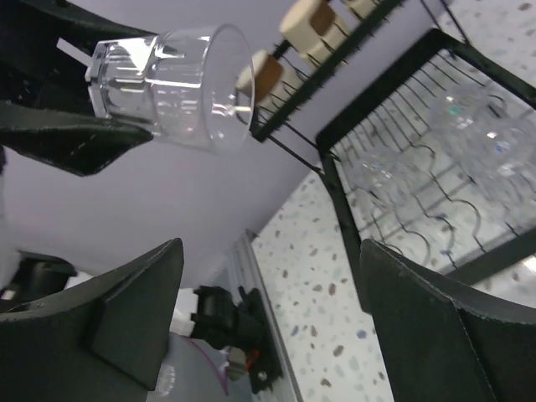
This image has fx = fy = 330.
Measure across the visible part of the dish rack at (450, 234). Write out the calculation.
True span: about 29.2 cm
Opposite edges: (348, 38), (495, 273)
Span in the image = sqrt((495 - 348)^2 + (273 - 38)^2) = 277 px
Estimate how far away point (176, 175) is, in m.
0.728
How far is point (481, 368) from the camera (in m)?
0.063
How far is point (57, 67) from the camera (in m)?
0.251
